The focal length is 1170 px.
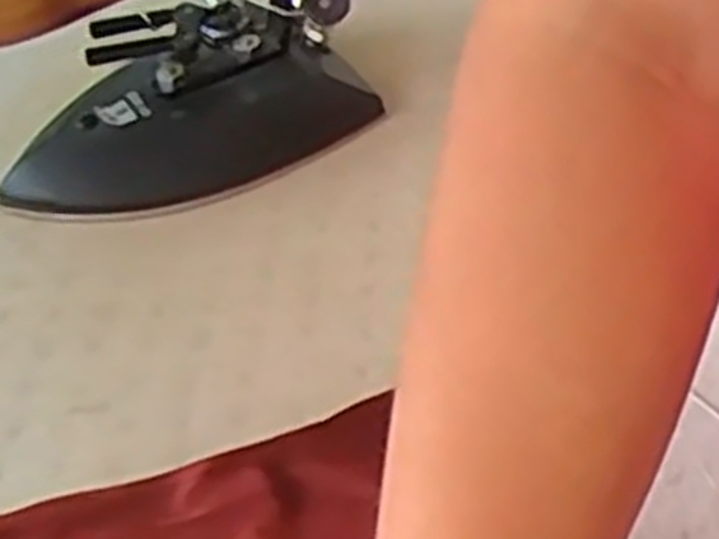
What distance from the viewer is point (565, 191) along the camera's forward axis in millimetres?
303

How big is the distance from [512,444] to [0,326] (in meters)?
0.323

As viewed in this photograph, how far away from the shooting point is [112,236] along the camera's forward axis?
58.8 centimetres

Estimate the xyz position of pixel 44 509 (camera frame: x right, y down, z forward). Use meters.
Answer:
(-0.121, 0.093, 0.468)

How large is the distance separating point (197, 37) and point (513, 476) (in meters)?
0.375

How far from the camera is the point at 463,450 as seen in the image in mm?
315

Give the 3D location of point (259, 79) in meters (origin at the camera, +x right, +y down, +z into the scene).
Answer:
(-0.052, -0.100, 0.622)

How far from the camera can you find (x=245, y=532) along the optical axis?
0.449 metres

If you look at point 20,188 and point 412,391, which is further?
point 20,188

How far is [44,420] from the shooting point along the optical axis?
51.3 cm

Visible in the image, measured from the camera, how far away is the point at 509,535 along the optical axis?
308 mm

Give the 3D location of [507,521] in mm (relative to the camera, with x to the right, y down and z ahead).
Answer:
(39, 67, 308)

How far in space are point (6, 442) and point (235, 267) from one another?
0.420 feet

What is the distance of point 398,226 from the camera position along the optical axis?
559mm

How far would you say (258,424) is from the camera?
0.486 metres

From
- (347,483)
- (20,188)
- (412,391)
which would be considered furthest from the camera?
(20,188)

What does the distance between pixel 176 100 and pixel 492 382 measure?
1.137 ft

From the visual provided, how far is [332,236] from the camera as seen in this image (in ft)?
1.842

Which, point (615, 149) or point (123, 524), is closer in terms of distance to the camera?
point (615, 149)

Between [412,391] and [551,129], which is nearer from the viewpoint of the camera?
[551,129]

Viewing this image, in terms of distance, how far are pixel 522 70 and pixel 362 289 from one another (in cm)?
25.0

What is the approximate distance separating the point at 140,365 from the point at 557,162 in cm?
27.9

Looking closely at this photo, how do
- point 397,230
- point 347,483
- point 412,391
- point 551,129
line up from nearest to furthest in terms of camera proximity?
point 551,129, point 412,391, point 347,483, point 397,230
